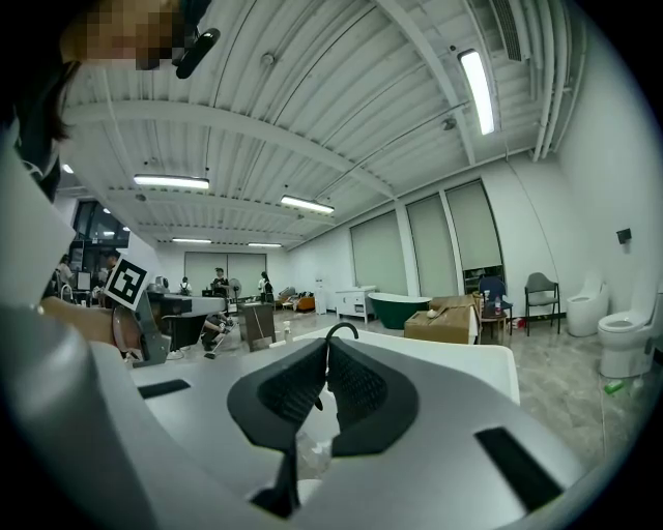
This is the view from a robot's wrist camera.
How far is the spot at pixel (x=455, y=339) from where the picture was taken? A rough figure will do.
From the lens, the spot at pixel (x=455, y=339) is about 4 ft away.
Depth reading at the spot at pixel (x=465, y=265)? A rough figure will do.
Measured from the camera, the spot at pixel (x=465, y=265) is 8 ft away.
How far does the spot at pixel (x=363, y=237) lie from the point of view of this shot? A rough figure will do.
The camera is separated from the spot at pixel (x=363, y=237) by 14 ft.
